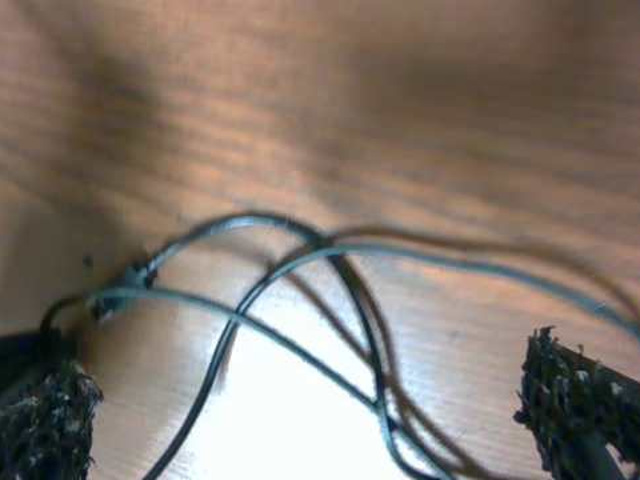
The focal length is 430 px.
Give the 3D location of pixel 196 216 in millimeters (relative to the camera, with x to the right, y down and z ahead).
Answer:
(-61, -12, 211)

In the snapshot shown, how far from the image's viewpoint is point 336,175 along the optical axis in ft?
0.654

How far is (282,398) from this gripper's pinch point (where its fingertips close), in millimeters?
123

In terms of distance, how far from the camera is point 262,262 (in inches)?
8.15

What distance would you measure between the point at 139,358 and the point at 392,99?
0.179 m

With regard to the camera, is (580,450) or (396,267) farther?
(396,267)

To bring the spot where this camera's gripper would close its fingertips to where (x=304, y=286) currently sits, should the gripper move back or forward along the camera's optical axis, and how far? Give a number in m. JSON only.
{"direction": "forward", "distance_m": 0.110}

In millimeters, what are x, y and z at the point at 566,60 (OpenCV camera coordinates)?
(100, -73, 182)

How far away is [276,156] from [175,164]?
52 millimetres

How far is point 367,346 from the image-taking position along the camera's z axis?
0.661 feet

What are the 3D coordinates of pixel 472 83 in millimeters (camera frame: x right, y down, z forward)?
(65, -67, 188)

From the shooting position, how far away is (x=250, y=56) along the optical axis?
20.2 centimetres

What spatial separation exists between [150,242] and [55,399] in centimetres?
14.3

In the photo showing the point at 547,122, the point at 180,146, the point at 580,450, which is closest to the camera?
the point at 580,450

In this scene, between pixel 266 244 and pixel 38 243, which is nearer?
pixel 266 244

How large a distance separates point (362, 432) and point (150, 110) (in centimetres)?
18.8

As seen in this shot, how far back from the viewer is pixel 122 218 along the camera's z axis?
8.57 inches

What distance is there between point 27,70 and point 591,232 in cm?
28.6

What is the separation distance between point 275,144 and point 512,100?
10.4 centimetres

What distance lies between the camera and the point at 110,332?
0.731 ft

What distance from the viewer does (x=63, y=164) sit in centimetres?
22.1

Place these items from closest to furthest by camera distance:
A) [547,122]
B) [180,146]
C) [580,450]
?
[580,450] → [547,122] → [180,146]

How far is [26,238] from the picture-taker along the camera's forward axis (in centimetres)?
22.8

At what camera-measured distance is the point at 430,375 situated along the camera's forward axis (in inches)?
7.79

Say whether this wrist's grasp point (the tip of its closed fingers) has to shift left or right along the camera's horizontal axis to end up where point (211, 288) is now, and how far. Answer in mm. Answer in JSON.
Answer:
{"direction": "left", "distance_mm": 48}

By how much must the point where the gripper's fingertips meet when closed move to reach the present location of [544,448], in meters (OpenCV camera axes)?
(0.048, 0.004, -0.013)
